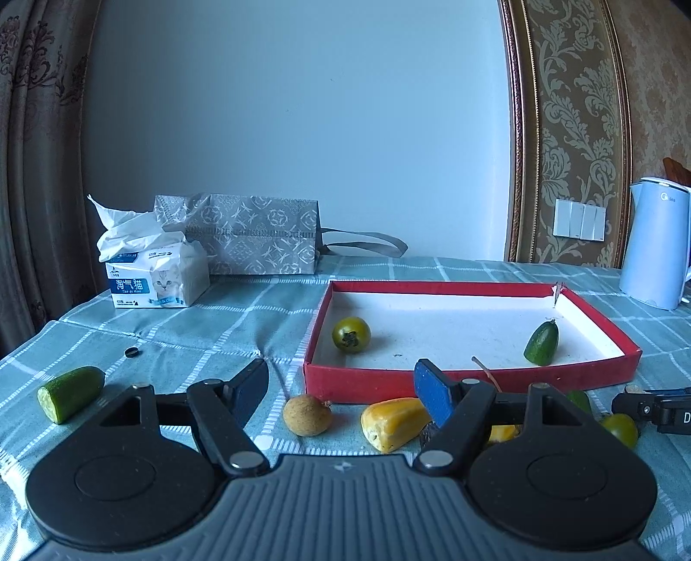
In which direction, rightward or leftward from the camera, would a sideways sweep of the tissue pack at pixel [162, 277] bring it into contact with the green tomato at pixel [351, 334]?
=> Rightward
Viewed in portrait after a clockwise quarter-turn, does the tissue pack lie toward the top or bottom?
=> Top
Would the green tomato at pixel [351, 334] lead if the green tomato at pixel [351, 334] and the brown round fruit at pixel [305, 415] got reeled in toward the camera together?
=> No
